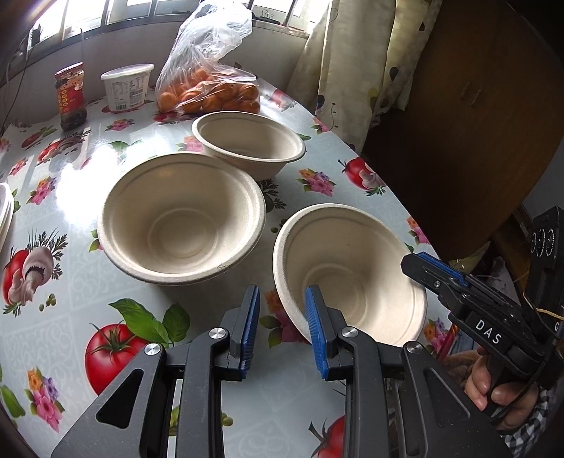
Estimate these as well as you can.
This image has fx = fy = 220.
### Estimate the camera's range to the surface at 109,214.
Around 126 millimetres.

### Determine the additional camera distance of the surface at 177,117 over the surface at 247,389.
Around 195 millimetres.

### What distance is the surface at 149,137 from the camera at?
Around 259 millimetres.

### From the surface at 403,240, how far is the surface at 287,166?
Around 191 millimetres.

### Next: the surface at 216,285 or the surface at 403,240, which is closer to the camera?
The surface at 216,285.

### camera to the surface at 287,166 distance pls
Around 289 millimetres.

